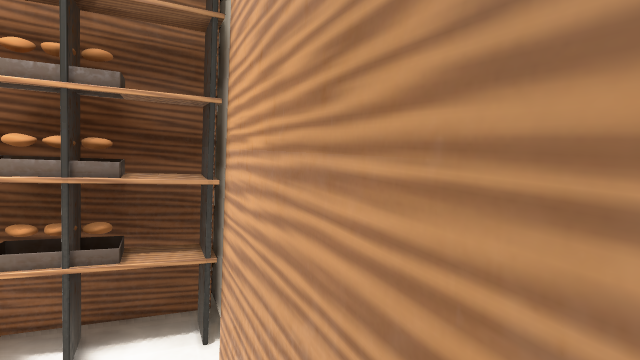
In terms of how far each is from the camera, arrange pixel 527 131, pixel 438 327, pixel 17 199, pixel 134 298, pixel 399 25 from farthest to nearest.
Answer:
pixel 134 298, pixel 17 199, pixel 399 25, pixel 438 327, pixel 527 131

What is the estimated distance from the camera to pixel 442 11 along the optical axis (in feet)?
1.079

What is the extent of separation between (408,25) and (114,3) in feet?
7.250

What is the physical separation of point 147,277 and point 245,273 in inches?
77.40

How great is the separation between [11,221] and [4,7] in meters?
1.295

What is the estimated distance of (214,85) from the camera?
2179 millimetres

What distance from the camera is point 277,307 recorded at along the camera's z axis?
2.483 ft

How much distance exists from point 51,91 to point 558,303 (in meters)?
2.583

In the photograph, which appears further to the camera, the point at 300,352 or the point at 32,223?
the point at 32,223

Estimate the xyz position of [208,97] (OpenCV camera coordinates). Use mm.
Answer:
(-671, -496, 2169)

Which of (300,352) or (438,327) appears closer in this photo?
(438,327)

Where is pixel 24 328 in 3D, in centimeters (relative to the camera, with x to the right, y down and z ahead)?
(-193.3, 97.2, 235.8)

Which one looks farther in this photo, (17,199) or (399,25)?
(17,199)

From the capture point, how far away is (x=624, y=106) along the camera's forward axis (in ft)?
0.655

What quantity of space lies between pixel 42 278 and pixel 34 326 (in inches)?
12.83

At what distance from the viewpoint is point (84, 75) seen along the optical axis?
192.7 cm

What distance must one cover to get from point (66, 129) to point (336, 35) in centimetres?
193.6

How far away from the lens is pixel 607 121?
20.7 cm

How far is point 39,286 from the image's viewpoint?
2.366 metres

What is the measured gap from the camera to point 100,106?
2396mm

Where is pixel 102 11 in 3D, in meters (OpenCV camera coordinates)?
(-1.299, -1.006, 2.152)

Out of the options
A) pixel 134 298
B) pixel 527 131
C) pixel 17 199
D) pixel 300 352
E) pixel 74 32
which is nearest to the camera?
pixel 527 131

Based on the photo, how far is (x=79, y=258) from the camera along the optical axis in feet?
6.592
